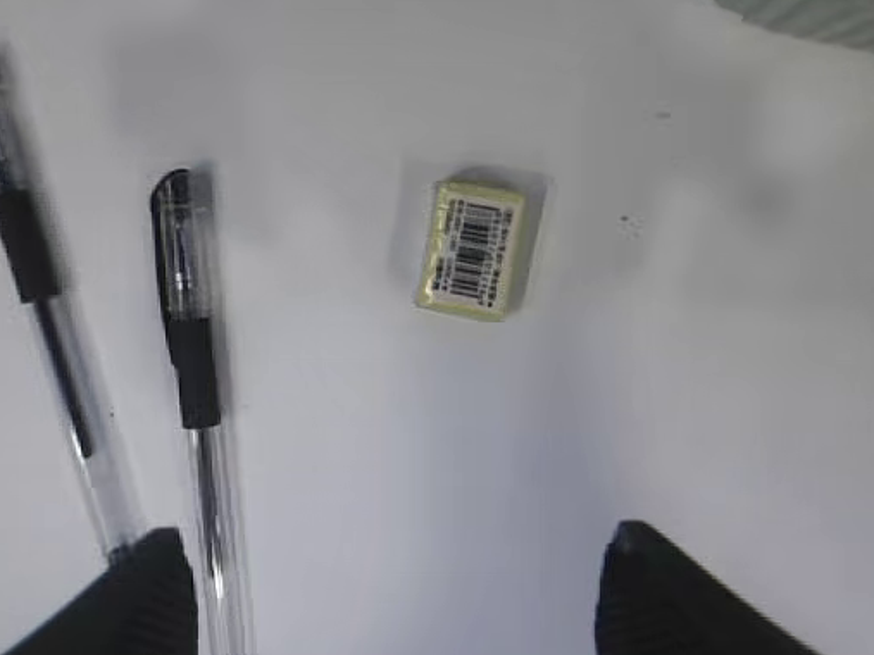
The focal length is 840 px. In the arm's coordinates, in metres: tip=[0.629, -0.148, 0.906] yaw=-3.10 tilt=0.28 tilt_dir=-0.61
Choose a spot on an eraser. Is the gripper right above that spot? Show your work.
Eraser: at (478, 249)
Spot straight below the gripper: (471, 371)
Offset right in the image ≈ 0.002 m
Offset up in the image ≈ 0.032 m
Image right, in the arm's axes = (cos(yaw), sin(yaw)) = (cos(-3.10), sin(-3.10)) = (-0.999, -0.042)
Image up, in the arm's axes = (-sin(yaw), cos(yaw)) = (0.042, -0.999)
Move = offset right × image right + offset up × image up = 0.002 × (-0.999, -0.042) + 0.032 × (0.042, -0.999) = (-0.001, -0.032) m
New position = tip + move = (0.629, -0.148) + (-0.001, -0.032) = (0.628, -0.180) m
Length of the move = √((-0.001)² + (-0.032)²) = 0.032 m
Lined up (within 0.02 m)? 0.032 ≥ 0.02, so no
